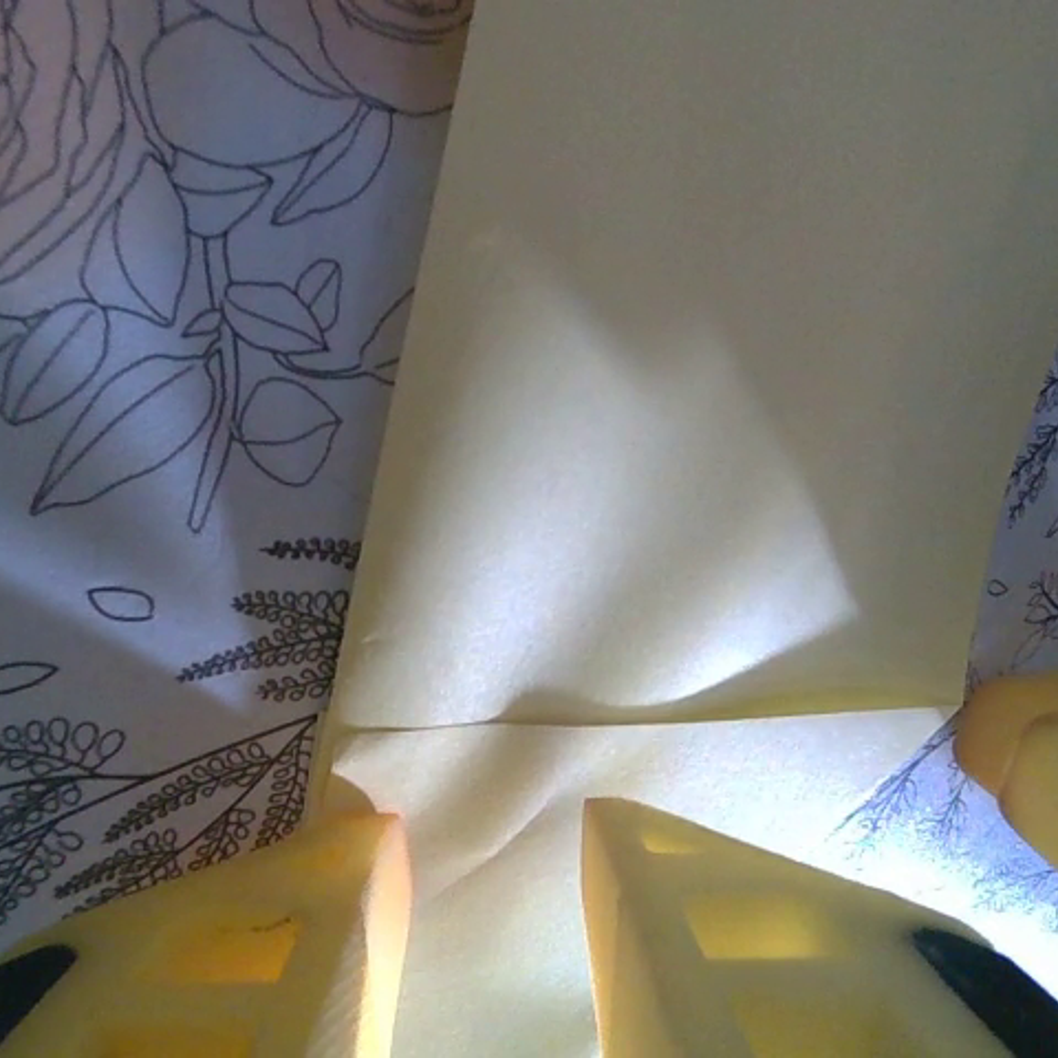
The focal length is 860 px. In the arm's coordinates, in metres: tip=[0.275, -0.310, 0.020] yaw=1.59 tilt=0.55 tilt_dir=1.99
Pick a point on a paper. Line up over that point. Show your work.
Paper: at (688, 397)
Spot straight below the gripper: (474, 827)
Gap right in the image ≈ 0.025 m
Gap up in the image ≈ 0.047 m
Image right, in the arm's axes = (cos(yaw), sin(yaw)) = (cos(1.59), sin(1.59)) = (-0.019, 1.000)
Image up, in the arm's axes = (-sin(yaw), cos(yaw)) = (-1.000, -0.019)
Move = gap right · image right + gap up · image up = 0.025 · (-0.019, 1.000) + 0.047 · (-1.000, -0.019) = (-0.047, 0.024) m
New position = tip + move = (0.275, -0.310) + (-0.047, 0.024) = (0.228, -0.286) m
Distance to move = √((-0.047)² + 0.024²) = 0.053 m
Lined up before moving (within 0.02 m)? 0.053 ≥ 0.02, so no
